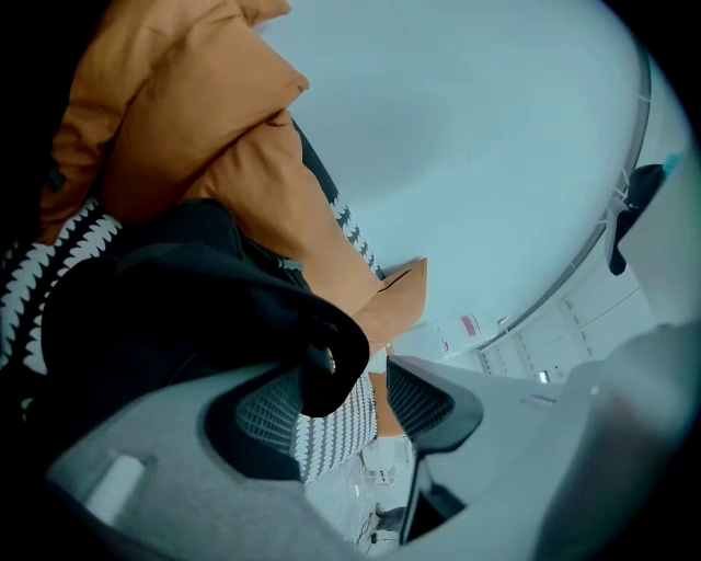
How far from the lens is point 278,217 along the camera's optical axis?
22.9 centimetres

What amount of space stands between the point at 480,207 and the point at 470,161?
20.7 centimetres

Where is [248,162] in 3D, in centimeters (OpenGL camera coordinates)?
(-14.5, 16.4, -18.6)

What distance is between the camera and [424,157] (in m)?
0.37

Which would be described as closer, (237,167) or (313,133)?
(237,167)

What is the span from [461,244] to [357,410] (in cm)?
87.9

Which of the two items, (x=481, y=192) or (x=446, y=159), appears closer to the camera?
(x=446, y=159)

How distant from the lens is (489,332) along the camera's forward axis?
111.4 cm

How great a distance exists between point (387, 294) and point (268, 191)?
0.54m

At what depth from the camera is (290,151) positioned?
0.698ft

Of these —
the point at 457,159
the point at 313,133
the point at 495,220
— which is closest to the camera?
the point at 313,133

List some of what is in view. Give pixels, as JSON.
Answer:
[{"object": "backpack", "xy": [330, 363]}]

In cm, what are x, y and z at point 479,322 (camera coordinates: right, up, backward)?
(109.8, -38.5, -117.6)

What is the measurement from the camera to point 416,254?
67.1 centimetres

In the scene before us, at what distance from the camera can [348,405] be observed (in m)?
0.58

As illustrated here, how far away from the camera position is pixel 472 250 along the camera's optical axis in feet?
2.30

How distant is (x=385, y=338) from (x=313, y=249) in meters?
0.59

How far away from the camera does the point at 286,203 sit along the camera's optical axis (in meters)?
0.23
